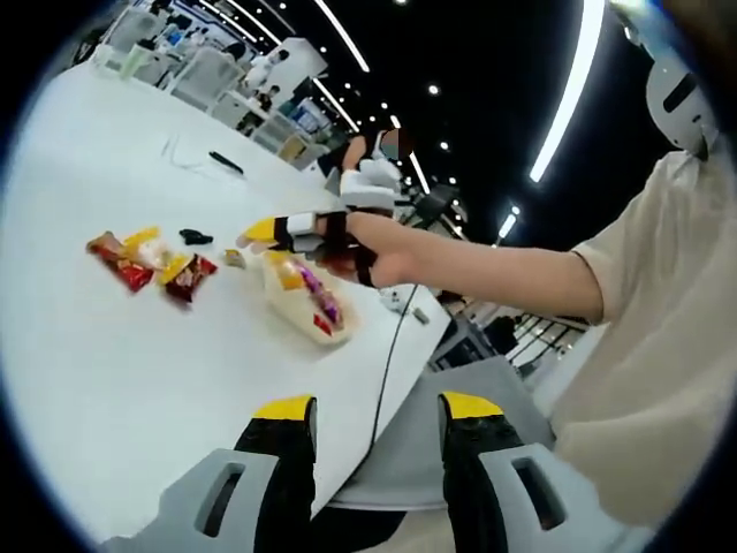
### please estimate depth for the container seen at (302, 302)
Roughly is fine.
The distance from the camera to the container seen at (302, 302) is 0.4 meters.

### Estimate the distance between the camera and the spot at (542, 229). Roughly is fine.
In camera coordinates, the spot at (542, 229) has a depth of 3.4 meters.

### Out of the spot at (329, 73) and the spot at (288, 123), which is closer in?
Looking at the spot at (329, 73) and the spot at (288, 123), what sits nearer the lens is the spot at (288, 123).

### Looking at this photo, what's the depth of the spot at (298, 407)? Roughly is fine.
The spot at (298, 407) is at a depth of 0.1 meters.

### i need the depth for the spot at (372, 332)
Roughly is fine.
The spot at (372, 332) sits 0.5 meters from the camera.

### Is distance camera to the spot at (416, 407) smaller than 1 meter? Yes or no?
yes

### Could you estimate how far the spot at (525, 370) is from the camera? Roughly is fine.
The spot at (525, 370) lies at roughly 2.5 meters from the camera.

